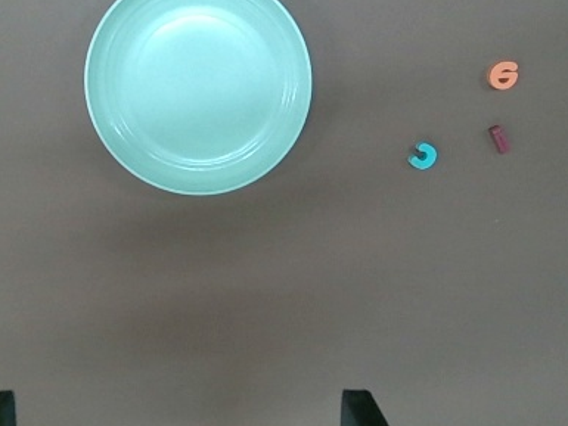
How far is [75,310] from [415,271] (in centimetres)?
35.1

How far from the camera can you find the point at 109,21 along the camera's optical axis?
46.4 cm

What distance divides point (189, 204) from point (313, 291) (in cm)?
15.8

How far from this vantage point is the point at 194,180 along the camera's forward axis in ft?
1.71

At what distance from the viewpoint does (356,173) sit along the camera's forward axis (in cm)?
56.0

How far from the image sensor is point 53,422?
61.9 centimetres

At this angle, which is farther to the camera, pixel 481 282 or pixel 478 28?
pixel 481 282

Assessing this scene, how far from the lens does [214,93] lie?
511 mm

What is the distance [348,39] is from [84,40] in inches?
9.28

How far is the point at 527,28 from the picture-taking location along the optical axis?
0.53 m

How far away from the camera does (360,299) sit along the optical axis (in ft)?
2.00

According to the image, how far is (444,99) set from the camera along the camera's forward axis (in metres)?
0.55

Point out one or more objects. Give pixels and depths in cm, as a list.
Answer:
- green plate [198, 80]: 50.5 cm

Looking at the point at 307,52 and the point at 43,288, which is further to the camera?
the point at 43,288

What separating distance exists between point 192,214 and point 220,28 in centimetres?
17.8

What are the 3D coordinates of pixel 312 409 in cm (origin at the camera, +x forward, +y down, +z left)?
(65.1, 21.7, -2.9)

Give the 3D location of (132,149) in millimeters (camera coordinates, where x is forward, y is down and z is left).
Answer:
(507, -58, 139)

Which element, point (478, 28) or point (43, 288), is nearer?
point (478, 28)
